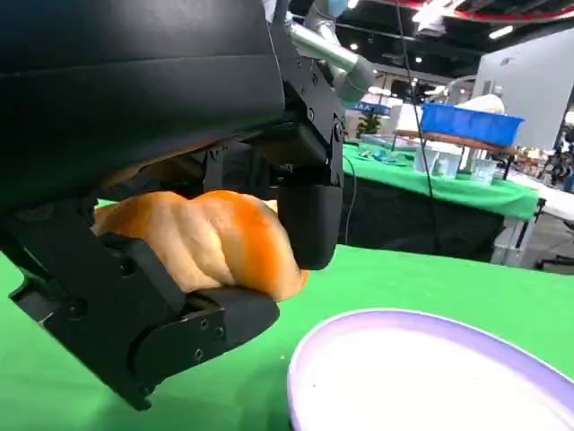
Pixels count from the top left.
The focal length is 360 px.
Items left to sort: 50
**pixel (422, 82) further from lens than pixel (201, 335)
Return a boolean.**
True

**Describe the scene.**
A black robotic gripper holds a golden-brown piece of bread above a green surface. A white plate with a pale purple rim sits nearby. In the background, another green-covered table and a blue bin stand in a large indoor space.

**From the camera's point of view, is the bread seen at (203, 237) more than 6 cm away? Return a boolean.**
True

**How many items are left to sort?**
There are 50 items left to sort.

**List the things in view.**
Black gripper, bread, plate, green tables, blue bin, clear containers

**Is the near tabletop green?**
Yes, it's green.

